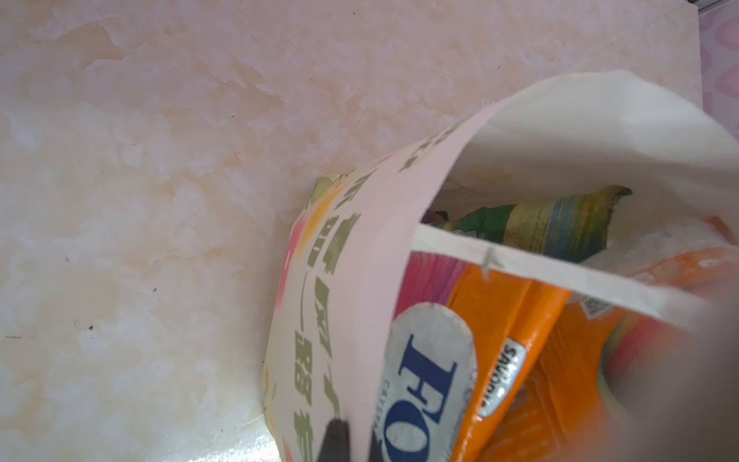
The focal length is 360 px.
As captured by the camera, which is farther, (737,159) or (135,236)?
(135,236)

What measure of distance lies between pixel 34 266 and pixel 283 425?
21.4 centimetres

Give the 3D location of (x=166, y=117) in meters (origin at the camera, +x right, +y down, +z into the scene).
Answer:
(-0.162, -0.084, 0.279)

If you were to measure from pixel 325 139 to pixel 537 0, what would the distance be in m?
0.343

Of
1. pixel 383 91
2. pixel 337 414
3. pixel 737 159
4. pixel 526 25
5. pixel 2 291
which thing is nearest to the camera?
pixel 337 414

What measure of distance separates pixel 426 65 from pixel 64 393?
0.413 meters

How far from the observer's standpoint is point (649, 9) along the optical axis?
22.70 inches

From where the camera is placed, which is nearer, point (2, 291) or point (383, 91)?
point (2, 291)

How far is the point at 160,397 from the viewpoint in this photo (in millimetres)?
268

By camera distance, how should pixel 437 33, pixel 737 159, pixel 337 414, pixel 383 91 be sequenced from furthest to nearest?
pixel 437 33, pixel 383 91, pixel 737 159, pixel 337 414

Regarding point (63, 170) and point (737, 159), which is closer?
point (737, 159)

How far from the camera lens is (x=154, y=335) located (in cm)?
26.8

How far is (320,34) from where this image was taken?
34.0 cm

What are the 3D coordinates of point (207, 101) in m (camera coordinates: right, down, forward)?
(-0.135, -0.100, 0.293)

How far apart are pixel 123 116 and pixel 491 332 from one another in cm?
29.2

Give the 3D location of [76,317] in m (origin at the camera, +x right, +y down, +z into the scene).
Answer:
(-0.210, 0.058, 0.247)

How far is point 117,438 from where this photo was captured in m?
0.255

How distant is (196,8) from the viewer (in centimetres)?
29.3

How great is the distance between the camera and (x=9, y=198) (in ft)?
0.769

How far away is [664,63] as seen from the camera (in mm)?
586

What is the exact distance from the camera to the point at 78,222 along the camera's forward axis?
0.251 m

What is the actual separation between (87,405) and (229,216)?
0.162 m

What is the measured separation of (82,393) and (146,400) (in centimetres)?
4.2
